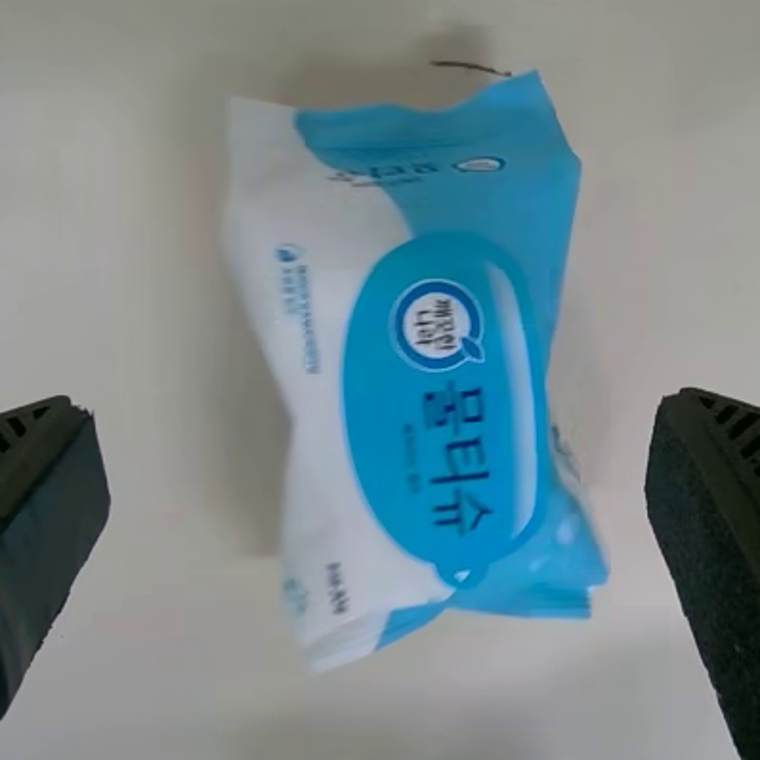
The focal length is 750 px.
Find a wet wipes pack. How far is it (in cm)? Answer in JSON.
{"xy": [396, 235], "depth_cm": 16.1}
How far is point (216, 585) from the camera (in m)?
0.219
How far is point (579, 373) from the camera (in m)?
0.231
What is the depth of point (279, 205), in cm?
15.9
